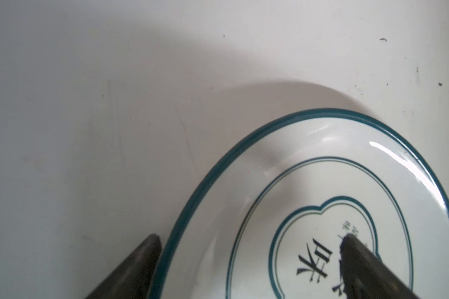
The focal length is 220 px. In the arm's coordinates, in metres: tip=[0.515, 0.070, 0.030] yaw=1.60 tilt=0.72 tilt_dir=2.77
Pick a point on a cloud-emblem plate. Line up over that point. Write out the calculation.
Cloud-emblem plate: pixel (309, 200)
Spot straight below the gripper: (238, 236)
Offset right in the picture ≈ 0.041 m
Offset up in the picture ≈ 0.014 m
Picture right, in the arm's axes = (cos(yaw), sin(yaw)) = (cos(1.60), sin(1.60)) = (-0.029, 1.000)
Picture up, in the arm's axes = (-sin(yaw), cos(yaw)) = (-1.000, -0.029)
Move = offset right · picture right + offset up · picture up = 0.041 · (-0.029, 1.000) + 0.014 · (-1.000, -0.029) = (-0.015, 0.041) m
Goal = tip + move = (0.515, 0.070) + (-0.015, 0.041) = (0.500, 0.111) m
Distance to move = √((-0.015)² + 0.041²) = 0.044 m
Lined up to begin with (within 0.02 m)? 0.044 ≥ 0.02, so no
